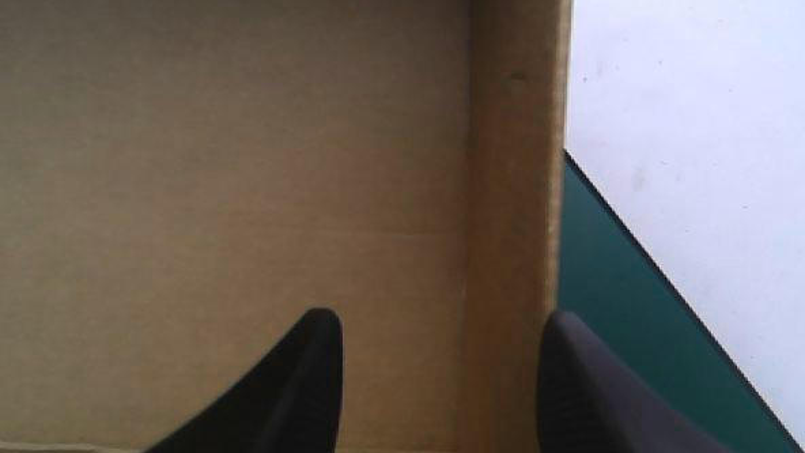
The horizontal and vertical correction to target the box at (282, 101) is 2.1 in left and 0.7 in up.
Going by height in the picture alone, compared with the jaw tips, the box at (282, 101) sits higher.
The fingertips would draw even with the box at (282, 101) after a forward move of 4.8 in.
